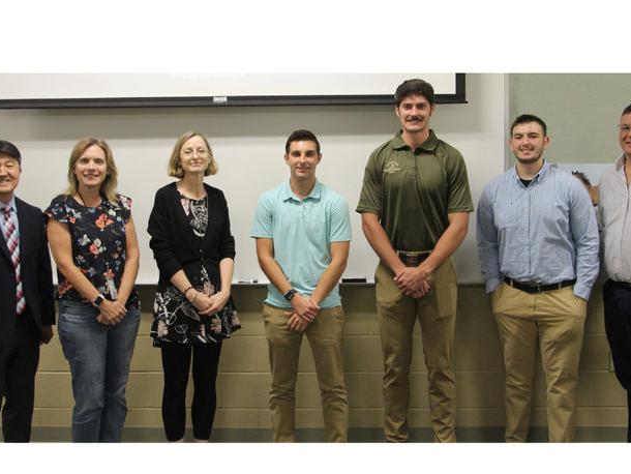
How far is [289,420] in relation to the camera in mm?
3402

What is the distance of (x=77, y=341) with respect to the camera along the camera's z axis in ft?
10.1

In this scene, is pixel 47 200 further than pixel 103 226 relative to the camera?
Yes

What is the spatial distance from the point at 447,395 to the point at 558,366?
0.56 meters

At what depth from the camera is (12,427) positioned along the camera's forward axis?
3.10m

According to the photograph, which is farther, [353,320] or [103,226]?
[353,320]

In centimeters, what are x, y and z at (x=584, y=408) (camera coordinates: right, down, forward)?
(146, 93, 372)

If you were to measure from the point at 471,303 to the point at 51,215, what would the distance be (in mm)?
2160

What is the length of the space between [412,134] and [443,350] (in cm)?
108

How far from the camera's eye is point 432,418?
3.50 m

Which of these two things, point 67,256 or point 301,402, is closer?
point 67,256

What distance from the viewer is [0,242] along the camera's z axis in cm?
302

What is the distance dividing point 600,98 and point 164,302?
2470 mm

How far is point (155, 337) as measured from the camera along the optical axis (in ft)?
10.9

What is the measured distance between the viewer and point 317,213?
129 inches

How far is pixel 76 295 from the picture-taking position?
3.11m

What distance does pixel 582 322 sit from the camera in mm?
3321

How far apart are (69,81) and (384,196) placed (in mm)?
1772

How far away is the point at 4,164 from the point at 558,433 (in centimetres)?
285

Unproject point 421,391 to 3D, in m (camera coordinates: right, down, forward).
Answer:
(0.58, 0.85, 3.77)

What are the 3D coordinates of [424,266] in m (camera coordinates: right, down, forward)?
(0.52, 0.14, 3.30)
